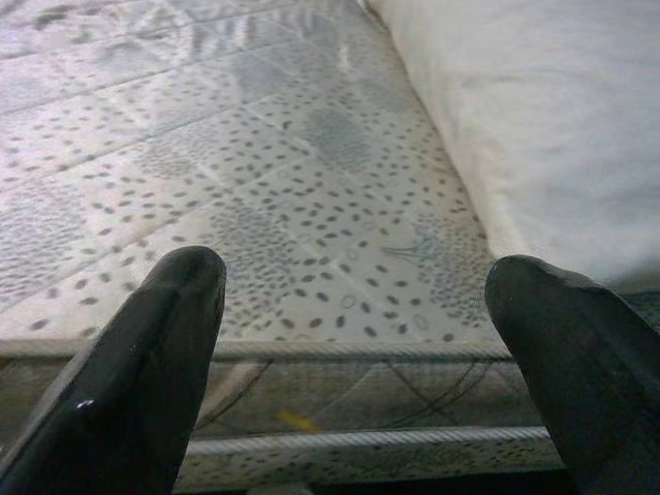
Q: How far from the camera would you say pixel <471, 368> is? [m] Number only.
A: 0.266
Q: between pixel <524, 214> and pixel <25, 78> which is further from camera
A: pixel <25, 78>
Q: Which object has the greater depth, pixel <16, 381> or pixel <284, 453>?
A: pixel <284, 453>
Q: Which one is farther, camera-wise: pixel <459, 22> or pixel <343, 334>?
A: pixel <459, 22>
